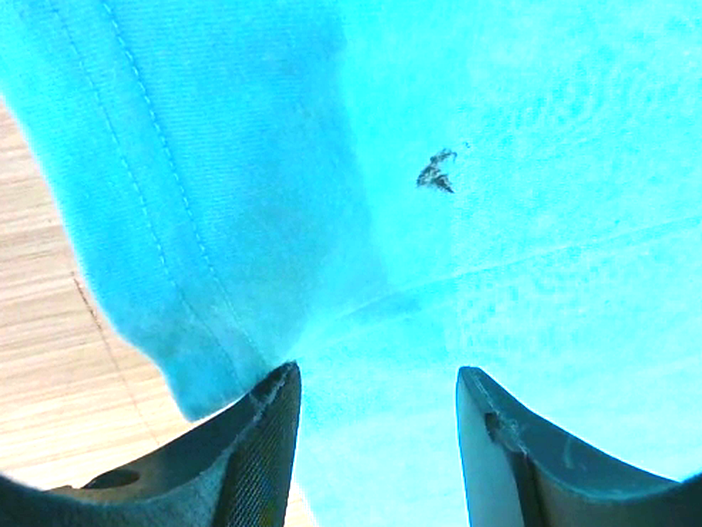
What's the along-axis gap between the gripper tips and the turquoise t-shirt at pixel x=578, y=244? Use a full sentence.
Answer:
Along the gripper's pointing direction, the turquoise t-shirt at pixel x=578, y=244 lies ahead of the fingertips by 1.7 cm.
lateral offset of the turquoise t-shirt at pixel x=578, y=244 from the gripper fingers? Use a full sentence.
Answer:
The lateral offset of the turquoise t-shirt at pixel x=578, y=244 from the gripper fingertips is 4.9 cm to the right.
